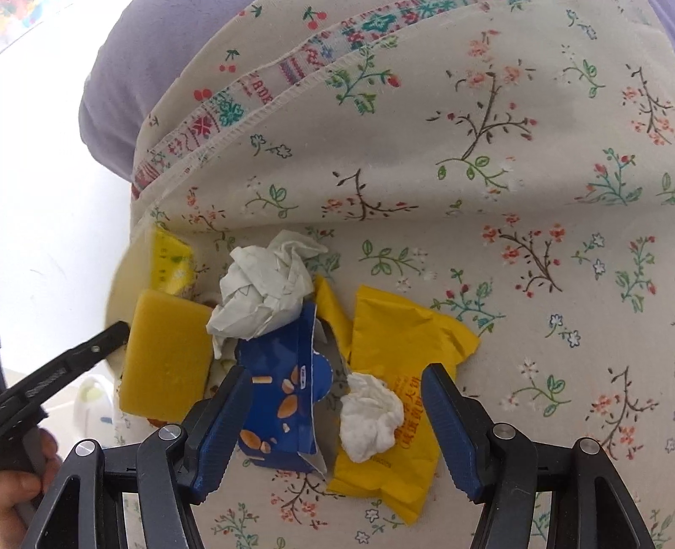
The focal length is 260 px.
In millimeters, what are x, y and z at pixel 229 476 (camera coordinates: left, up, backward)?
(95, -168, -175)

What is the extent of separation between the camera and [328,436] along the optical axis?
0.150 metres

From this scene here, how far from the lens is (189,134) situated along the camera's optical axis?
0.154 meters

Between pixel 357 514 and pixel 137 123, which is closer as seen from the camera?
pixel 357 514

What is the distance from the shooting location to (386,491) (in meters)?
0.115

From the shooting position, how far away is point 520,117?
9.8 centimetres

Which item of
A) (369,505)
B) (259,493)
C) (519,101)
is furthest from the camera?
(259,493)

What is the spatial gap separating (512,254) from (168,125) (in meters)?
0.260

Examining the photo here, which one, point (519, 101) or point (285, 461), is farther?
point (285, 461)

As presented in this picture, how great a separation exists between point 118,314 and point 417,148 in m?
0.258

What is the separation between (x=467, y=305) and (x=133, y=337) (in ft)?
0.687

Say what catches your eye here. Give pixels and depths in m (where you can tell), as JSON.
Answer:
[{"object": "sponge", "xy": [165, 355]}, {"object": "small white tissue ball", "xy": [371, 418]}, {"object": "yellow wrapper", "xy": [401, 338], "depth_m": 0.136}, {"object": "blue snack wrapper", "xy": [283, 380], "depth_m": 0.145}, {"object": "larger crumpled tissue", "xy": [266, 287]}, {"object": "cloth", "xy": [506, 169]}]

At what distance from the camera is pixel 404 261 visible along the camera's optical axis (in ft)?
0.523

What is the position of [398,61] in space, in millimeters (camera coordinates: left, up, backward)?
(-30, 114, -100)

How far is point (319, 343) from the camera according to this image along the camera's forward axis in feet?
0.539

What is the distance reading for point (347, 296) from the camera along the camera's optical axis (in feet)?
0.553

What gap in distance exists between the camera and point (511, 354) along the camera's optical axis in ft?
0.394
